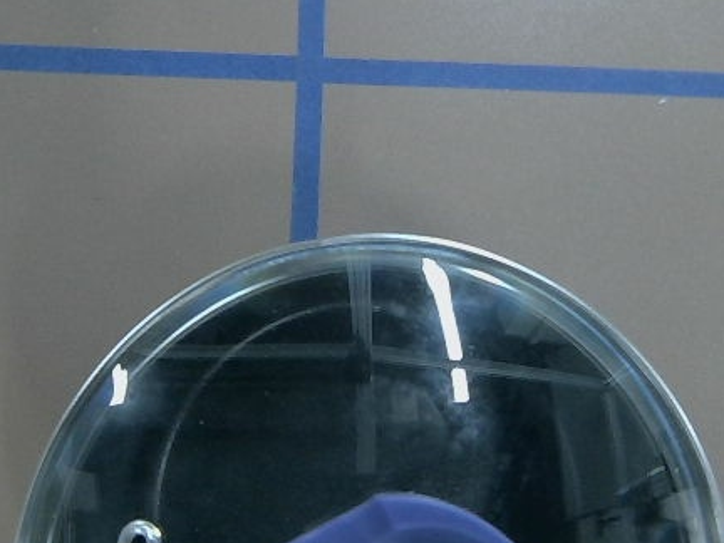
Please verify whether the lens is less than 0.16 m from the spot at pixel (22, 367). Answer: No.
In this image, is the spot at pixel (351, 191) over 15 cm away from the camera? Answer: Yes.
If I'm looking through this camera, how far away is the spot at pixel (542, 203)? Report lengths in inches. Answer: Approximately 11.6 in.
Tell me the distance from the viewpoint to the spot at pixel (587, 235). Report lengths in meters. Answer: Roughly 0.294 m.
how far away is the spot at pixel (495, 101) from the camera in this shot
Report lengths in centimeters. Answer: Roughly 29.7 cm.
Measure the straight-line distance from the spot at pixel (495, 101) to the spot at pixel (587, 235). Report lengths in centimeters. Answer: Around 6.2 cm, point to point.
